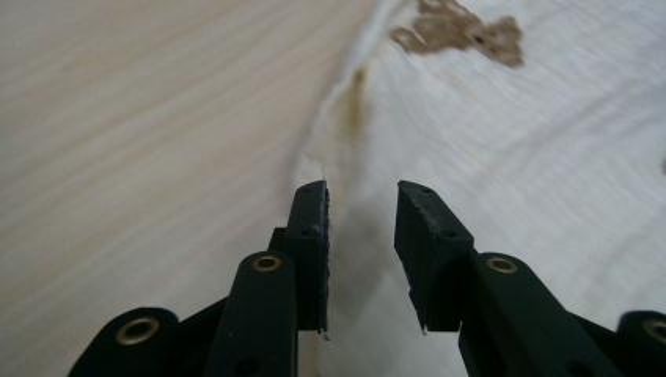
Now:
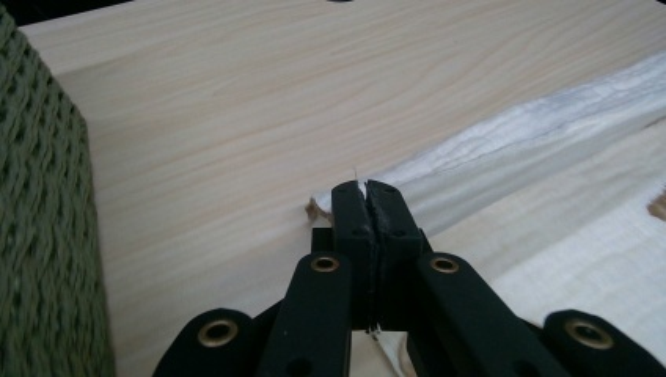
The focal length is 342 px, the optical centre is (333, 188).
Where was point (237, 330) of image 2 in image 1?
on the gripper
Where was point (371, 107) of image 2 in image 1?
[290, 62]
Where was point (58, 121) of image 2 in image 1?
out of view
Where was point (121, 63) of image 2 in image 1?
out of view
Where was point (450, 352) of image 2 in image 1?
on the gripper
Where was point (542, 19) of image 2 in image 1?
out of view
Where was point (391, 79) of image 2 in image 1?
[310, 19]
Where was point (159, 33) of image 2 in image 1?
out of view
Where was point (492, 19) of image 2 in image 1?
out of view
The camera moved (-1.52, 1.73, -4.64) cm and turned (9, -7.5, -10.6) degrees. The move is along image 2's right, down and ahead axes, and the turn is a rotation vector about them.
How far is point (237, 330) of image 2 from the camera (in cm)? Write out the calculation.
Match in image 1: it moves with the camera, so can't triangulate
Depth by eye ≈ 5.8 cm
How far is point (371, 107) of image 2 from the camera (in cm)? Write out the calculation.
Match in image 1: (290, 62)
Lens distortion: small
Corrected for the turn = (290, 62) rotated by (-9, 7.5, 10.6) degrees = (354, 119)
Parallax in x = 354 − 371 = -17 px
Pixels from centre = 354 − 333 = 21 px
Depth = (focal length × move right − pixels from centre × move ahead) / parallax = (342 × (-1.52) − 21 × (-4.64)) / (-17) = (-519.84 − (-97.44)) / (-17) = -422.4 / (-17) = 24.8 cm
